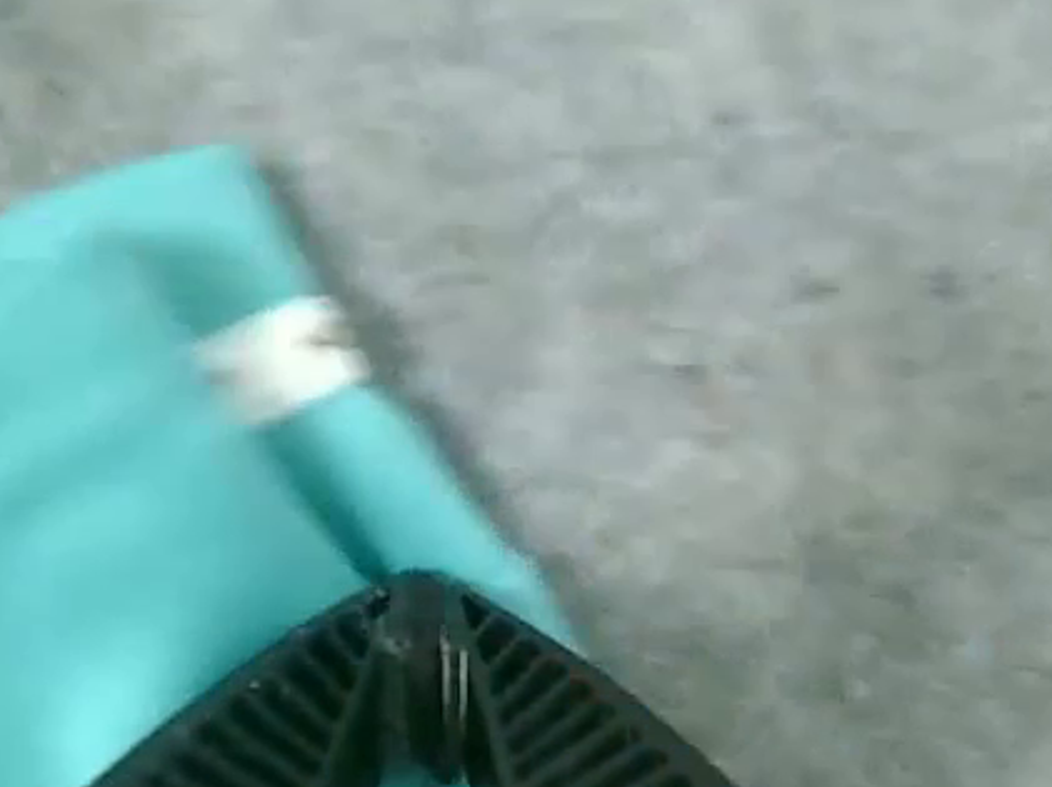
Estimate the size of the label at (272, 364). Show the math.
Physical size: about 1.5 cm
Edges: (221, 386), (350, 332)
Size in pixels = sqrt((350 - 221)^2 + (386 - 332)^2) = 140 px
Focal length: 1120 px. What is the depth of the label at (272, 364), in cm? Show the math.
Depth = focal length * physical size / size in pixels = 1120 * 1.5 / 140 = 12.0 cm
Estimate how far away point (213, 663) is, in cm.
12.3
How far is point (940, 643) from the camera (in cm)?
14.7
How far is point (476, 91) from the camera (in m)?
0.131
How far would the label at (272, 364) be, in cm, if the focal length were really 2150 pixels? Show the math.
Depth = focal length * physical size / size in pixels = 2150 * 1.5 / 140 = 23.0 cm
